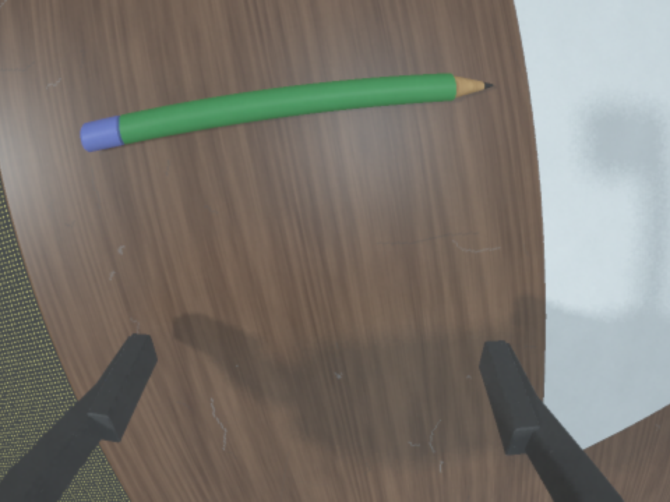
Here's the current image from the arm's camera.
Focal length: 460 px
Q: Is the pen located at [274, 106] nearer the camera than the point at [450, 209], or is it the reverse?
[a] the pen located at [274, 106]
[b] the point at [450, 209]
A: [a] the pen located at [274, 106]
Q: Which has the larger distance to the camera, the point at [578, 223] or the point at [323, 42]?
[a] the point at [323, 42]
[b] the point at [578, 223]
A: [b] the point at [578, 223]
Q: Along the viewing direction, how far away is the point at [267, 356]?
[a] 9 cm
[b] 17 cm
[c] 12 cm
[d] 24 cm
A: [b] 17 cm
